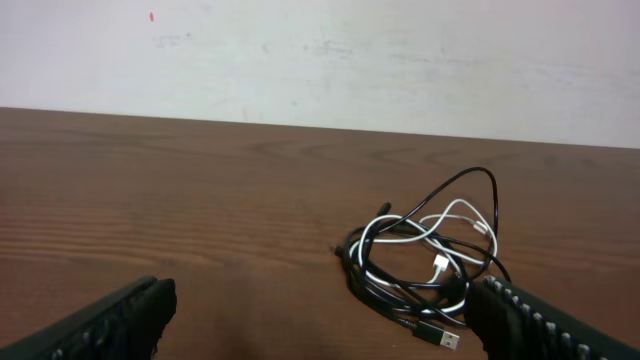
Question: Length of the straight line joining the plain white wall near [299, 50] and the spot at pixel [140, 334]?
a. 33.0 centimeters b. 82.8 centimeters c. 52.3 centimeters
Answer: c

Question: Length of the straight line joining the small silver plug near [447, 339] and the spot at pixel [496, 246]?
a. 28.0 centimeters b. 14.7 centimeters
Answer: b

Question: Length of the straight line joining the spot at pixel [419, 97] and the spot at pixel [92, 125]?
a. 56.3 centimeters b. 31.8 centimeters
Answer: a

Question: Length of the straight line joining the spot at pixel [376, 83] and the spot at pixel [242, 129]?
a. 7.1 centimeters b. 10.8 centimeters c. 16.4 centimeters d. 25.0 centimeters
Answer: d

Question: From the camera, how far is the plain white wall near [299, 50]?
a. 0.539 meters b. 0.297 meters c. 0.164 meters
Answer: a

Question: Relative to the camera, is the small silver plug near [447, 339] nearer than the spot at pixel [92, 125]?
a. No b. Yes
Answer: b

